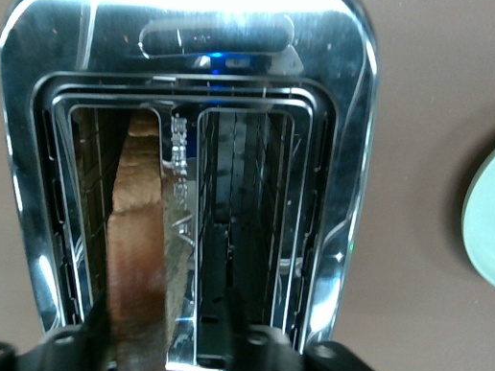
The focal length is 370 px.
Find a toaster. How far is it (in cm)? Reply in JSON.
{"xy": [247, 49], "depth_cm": 13.1}
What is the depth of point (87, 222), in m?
0.17
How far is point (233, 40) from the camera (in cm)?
13.0
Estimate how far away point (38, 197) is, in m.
0.16
